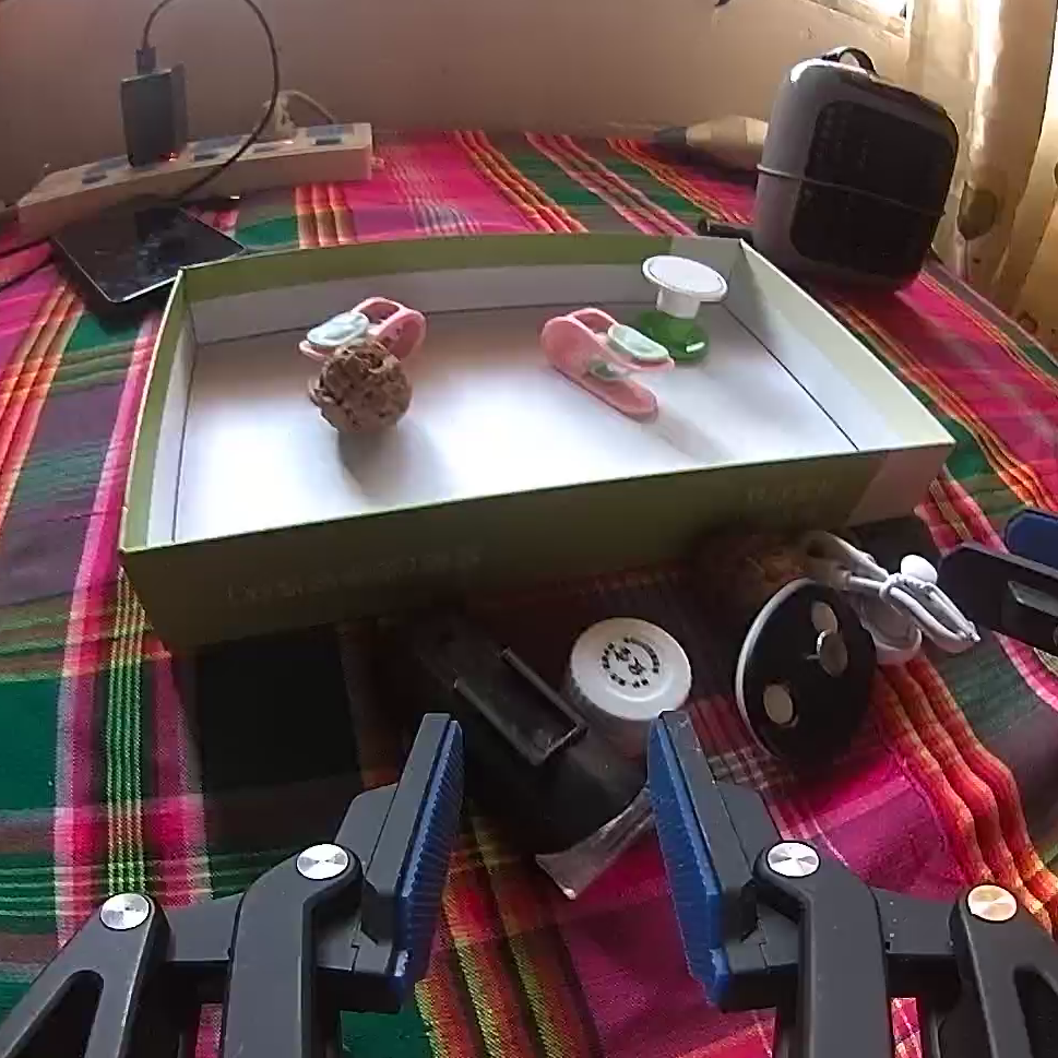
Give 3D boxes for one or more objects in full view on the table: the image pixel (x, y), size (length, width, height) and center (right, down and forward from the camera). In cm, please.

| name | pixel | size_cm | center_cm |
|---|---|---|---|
| black round disc | [806, 667] | [4.2, 3.5, 2.3] | [6.6, 3.7, 15.0] |

